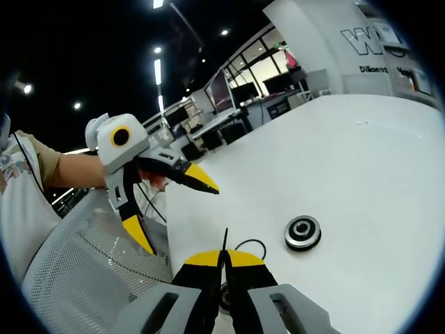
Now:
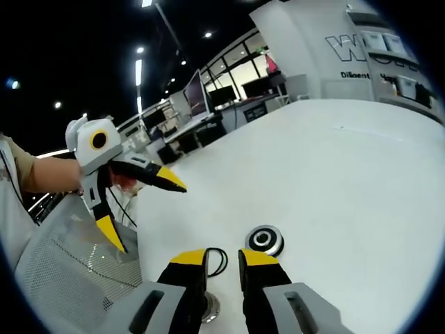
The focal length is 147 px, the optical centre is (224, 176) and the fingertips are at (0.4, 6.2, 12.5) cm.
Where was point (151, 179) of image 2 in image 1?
[179, 178]
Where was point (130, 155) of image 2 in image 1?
[157, 151]
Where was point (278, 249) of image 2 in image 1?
[315, 241]
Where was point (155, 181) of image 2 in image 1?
[184, 180]
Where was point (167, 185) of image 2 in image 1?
[197, 185]
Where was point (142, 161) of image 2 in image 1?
[170, 157]
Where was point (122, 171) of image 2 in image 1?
[149, 168]
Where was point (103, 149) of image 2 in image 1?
[126, 146]
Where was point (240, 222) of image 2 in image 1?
[273, 216]
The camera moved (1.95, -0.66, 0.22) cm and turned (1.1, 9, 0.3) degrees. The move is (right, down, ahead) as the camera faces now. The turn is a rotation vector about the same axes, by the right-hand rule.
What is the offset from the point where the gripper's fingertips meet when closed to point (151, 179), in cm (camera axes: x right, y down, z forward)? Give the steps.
Same point in image 1: (179, 178)
Lens distortion: small
Without the rotation = (179, 178) rotated by (-1.1, -9, -0.3) degrees = (152, 181)
Shift in y = 181 − 179 = 2 px, too small to triangulate
Estimated depth ≈ 18.9 cm
Right of the camera ≈ -10.2 cm
Down from the camera ≈ 0.5 cm
Offset = (right, down, depth) − fingertips = (-10.2, 0.5, 18.9) − (0.4, 6.2, 12.5) = (-10.6, -5.7, 6.4) cm
Between the fingers? no
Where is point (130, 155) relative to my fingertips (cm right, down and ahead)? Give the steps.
Same point in image 1: (157, 151)
Lens distortion: too large to triangulate
Estimated depth ≈ 19.6 cm
Right of the camera ≈ -14.7 cm
Down from the camera ≈ -3.3 cm
Offset = (right, down, depth) − fingertips = (-14.7, -3.3, 19.6) − (0.4, 6.2, 12.5) = (-15.1, -9.5, 7.1) cm
Between the fingers? no
